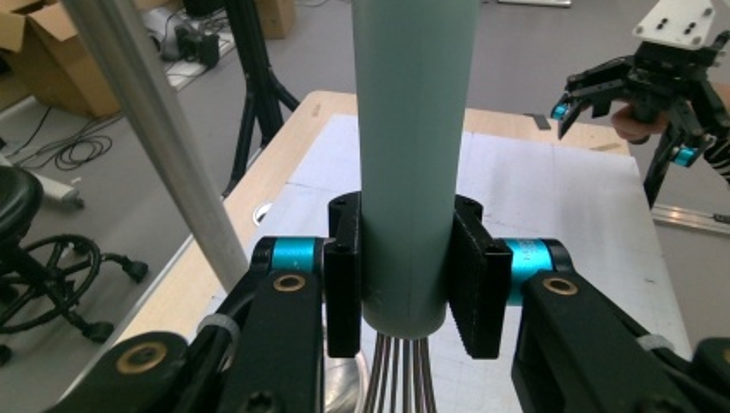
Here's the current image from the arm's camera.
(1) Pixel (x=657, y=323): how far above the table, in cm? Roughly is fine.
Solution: 0 cm
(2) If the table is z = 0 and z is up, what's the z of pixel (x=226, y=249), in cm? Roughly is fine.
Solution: 23 cm
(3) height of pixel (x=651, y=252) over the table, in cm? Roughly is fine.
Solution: 0 cm
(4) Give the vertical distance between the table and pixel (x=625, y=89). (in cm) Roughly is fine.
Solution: 17 cm
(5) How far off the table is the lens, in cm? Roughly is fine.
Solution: 38 cm
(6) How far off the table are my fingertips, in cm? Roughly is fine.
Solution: 29 cm
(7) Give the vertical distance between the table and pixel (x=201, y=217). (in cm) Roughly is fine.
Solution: 25 cm
